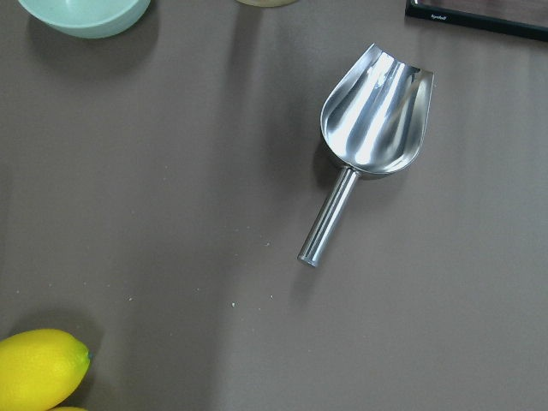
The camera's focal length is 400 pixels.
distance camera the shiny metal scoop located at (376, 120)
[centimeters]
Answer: 38.3 centimeters
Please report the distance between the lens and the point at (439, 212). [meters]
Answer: 0.393 meters
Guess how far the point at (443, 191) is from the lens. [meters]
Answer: 0.396 meters
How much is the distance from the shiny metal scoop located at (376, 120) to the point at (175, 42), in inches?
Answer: 8.7 inches
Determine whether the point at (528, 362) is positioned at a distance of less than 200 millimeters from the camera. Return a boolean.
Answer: False
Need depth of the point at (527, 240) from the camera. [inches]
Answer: 15.4 inches
